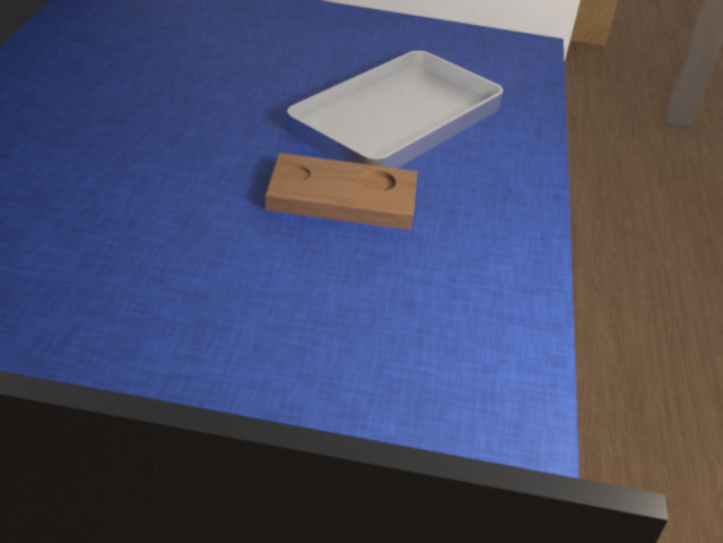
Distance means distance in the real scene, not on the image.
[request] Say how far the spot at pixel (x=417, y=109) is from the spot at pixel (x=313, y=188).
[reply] 28 centimetres
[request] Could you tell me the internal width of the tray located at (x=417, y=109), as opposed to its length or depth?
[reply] 16 centimetres
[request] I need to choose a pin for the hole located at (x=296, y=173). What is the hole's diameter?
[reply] 3 centimetres
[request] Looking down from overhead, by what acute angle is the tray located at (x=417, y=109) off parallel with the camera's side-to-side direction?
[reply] 49°
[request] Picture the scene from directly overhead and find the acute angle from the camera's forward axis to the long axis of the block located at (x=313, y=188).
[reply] 89°
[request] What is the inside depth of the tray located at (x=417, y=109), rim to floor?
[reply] 2 centimetres
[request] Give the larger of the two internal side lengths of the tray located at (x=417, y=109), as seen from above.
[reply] 29 centimetres
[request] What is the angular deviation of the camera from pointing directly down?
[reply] 51°
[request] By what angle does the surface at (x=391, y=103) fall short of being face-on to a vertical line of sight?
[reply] 0°
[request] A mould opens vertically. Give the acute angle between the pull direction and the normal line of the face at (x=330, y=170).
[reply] 0°
